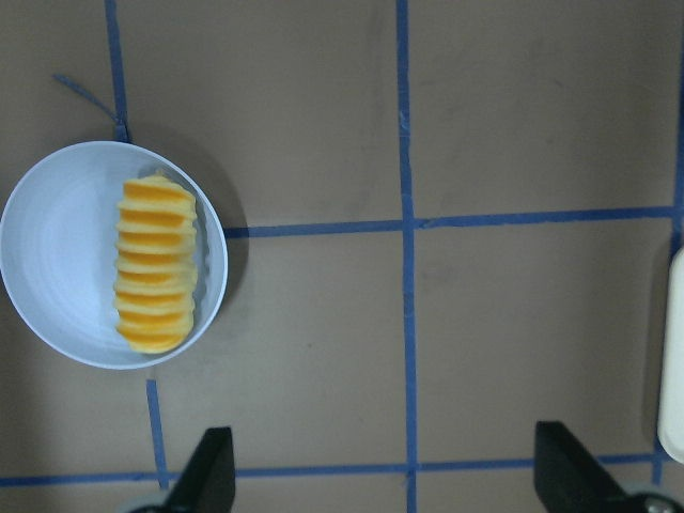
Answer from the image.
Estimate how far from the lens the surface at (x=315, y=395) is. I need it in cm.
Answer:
Approximately 47.2 centimeters
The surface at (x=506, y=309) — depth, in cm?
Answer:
Approximately 45.4 centimeters
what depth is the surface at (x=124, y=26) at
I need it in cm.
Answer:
Approximately 41.7 centimeters
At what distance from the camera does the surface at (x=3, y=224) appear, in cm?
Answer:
Approximately 42.1 centimeters
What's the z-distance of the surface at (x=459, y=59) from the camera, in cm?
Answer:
Approximately 41.7 centimeters
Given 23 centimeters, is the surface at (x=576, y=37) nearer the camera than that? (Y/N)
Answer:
N
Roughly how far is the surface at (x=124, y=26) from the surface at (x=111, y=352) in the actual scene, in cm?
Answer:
Approximately 28.7 centimeters
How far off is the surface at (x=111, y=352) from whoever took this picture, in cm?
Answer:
Approximately 45.3 centimeters
